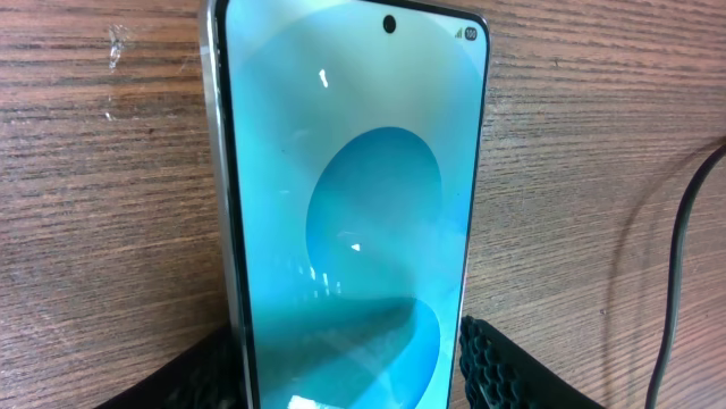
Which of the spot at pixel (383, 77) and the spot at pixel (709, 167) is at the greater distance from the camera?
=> The spot at pixel (709, 167)
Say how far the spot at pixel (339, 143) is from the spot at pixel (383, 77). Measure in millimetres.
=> 16 millimeters
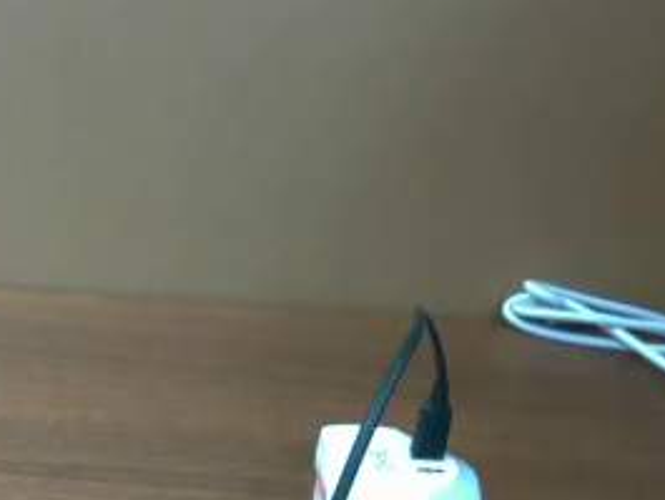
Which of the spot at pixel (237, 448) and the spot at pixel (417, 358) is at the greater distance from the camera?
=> The spot at pixel (417, 358)
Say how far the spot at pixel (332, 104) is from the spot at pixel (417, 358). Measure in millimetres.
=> 191 millimeters
